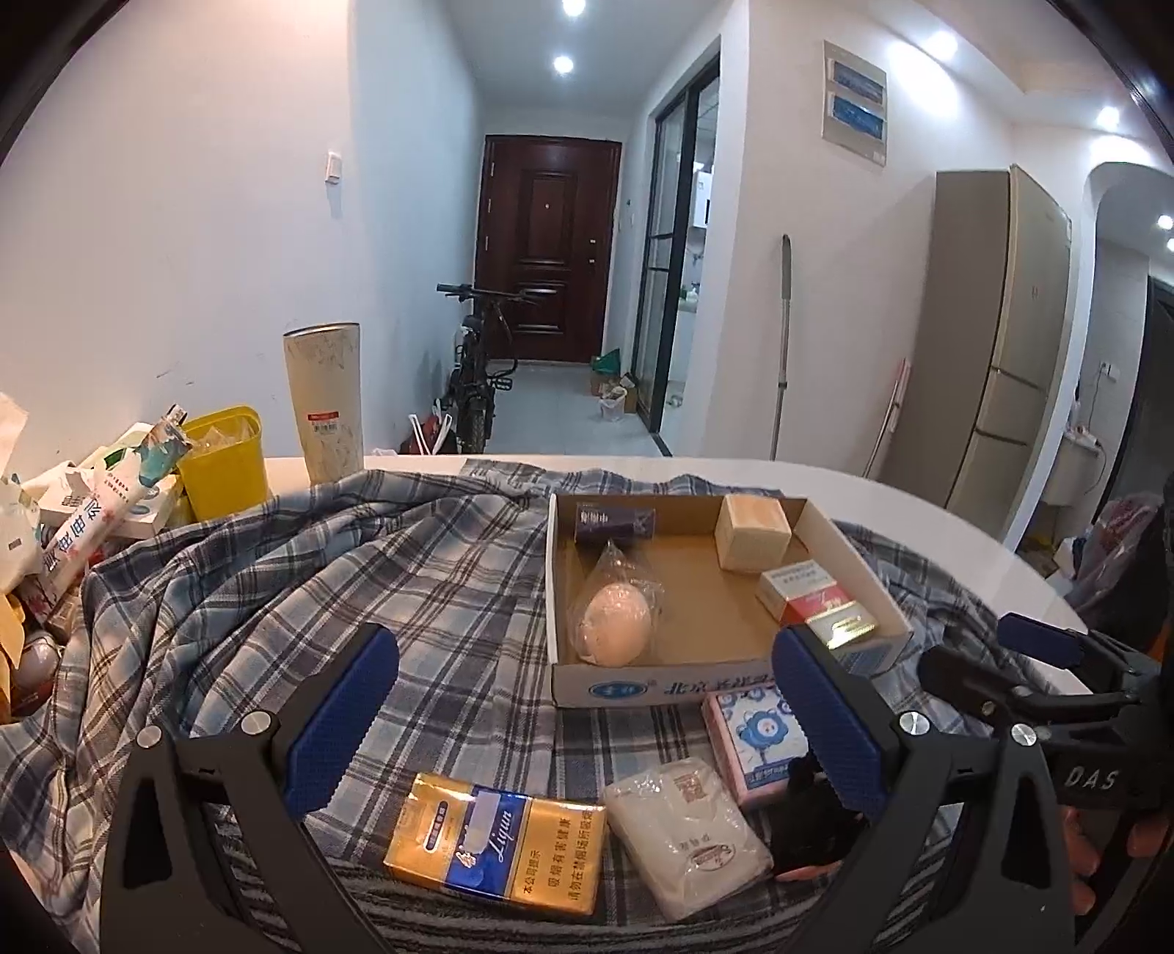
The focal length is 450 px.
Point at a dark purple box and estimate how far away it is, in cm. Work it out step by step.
Location: (613, 523)
Edge pixels: (575, 525), (655, 528)
Size in pixels = sqrt((655 - 575)**2 + (528 - 525)**2) = 80 px
Actual size ~ 5.0 cm
Distance from the camera = focal length * actual size / size in pixels = 450 * 5.0 / 80 = 28.1 cm
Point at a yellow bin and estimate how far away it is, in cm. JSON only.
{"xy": [221, 461], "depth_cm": 30.5}
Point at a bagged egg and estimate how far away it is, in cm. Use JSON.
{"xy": [615, 617], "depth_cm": 24.6}
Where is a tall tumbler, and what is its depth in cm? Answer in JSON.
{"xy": [327, 401], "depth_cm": 37.5}
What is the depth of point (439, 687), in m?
0.237
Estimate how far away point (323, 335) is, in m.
0.345
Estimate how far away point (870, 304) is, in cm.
139.4
